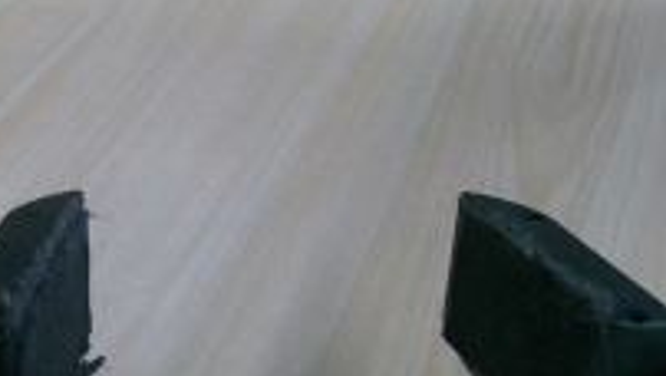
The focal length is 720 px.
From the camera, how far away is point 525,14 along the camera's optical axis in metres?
0.283

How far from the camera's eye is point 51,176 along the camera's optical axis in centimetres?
19.5

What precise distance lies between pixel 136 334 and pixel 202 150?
0.065 metres

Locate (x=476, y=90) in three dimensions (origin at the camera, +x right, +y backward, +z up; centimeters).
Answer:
(4.6, -24.8, 3.2)

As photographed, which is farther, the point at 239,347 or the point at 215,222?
the point at 215,222

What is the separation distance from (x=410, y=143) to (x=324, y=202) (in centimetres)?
3.8

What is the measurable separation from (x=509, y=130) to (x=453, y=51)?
1.61 inches

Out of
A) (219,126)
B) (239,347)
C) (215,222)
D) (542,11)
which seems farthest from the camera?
(542,11)

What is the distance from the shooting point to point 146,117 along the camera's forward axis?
0.217 meters

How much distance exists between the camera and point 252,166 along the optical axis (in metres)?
0.210

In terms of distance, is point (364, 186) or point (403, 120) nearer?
point (364, 186)

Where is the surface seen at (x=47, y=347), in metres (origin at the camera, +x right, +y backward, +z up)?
(-0.032, -0.077, -0.018)

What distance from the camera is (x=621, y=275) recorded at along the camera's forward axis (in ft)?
0.277

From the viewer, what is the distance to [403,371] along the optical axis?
17.3 cm

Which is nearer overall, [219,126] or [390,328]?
[390,328]

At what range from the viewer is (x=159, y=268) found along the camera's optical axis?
18.1 cm

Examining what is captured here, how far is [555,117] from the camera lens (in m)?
0.244

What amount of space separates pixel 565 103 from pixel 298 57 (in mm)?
88

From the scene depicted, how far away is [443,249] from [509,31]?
0.359ft

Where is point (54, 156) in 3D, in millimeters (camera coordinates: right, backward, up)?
(-82, -201, 9)

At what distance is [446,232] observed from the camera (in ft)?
0.670

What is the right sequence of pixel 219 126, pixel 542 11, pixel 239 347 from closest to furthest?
pixel 239 347
pixel 219 126
pixel 542 11

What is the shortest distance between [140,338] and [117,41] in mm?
117
